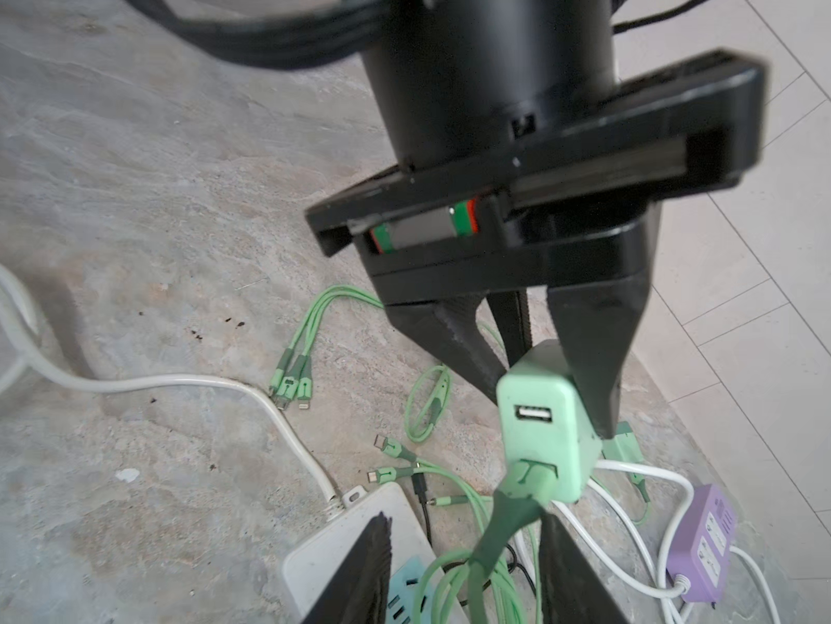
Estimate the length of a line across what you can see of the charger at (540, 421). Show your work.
Actual size ~ 4.6 cm
Opposite edges: (515, 364), (575, 501)
Size in pixels = sqrt((575 - 515)**2 + (501 - 364)**2) = 150 px
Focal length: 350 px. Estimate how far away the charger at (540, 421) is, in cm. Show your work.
Depth = focal length * actual size / size in pixels = 350 * 4.6 / 150 = 10.7 cm
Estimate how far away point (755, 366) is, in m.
0.504
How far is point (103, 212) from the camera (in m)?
0.238
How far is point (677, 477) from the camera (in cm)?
28.7
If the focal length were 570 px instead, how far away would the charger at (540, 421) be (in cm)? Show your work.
Depth = focal length * actual size / size in pixels = 570 * 4.6 / 150 = 17.5 cm
